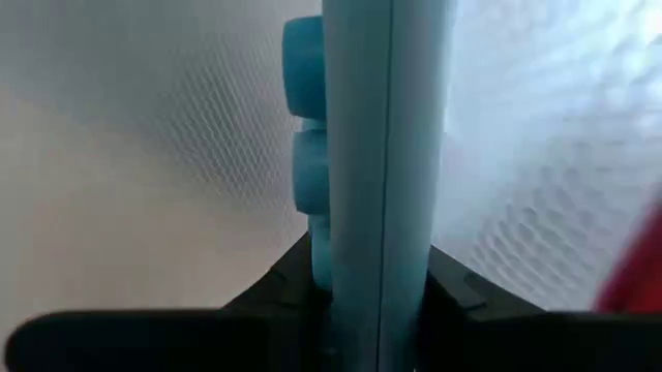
### closer to camera: pixel (562, 344) or pixel (296, 27)?
pixel (562, 344)

### Estimate the distance from the camera to the light blue calculator at (357, 146). Measure in mm. Leave out the unit.
56

### between pixel (191, 73) and pixel (369, 329) which is further from camera
pixel (191, 73)

